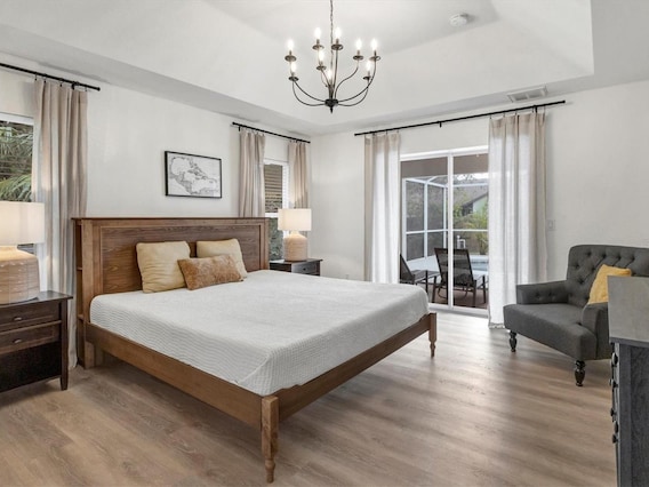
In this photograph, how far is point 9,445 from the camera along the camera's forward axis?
2.13 metres

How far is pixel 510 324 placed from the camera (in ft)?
11.8

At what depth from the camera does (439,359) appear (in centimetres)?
345

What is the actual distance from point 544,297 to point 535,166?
1.50 m

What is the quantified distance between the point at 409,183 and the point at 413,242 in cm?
85

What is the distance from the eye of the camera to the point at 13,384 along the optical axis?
2649mm

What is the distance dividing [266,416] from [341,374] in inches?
24.8

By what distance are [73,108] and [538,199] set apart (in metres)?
4.73

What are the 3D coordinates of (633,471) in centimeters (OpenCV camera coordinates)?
(88, 65, 110)

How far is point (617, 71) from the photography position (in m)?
3.50

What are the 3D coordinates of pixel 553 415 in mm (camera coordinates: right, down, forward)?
(1468, 1103, 2456)

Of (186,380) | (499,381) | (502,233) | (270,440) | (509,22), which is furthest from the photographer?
(502,233)

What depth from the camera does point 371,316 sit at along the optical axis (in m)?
2.66

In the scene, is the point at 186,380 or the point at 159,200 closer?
the point at 186,380

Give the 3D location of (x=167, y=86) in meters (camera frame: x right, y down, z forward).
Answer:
(-1.56, -1.56, 3.75)

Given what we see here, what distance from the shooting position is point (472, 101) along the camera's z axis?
172 inches

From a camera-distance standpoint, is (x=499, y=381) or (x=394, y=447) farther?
(x=499, y=381)

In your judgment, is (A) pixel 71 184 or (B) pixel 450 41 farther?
(B) pixel 450 41

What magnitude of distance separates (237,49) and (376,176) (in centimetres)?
245

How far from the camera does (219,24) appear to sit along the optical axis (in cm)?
364

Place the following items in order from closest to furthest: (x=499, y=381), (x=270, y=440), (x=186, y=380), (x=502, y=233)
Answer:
(x=270, y=440) < (x=186, y=380) < (x=499, y=381) < (x=502, y=233)

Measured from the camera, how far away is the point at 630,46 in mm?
2922

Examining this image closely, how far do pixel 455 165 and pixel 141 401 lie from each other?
4.43 m
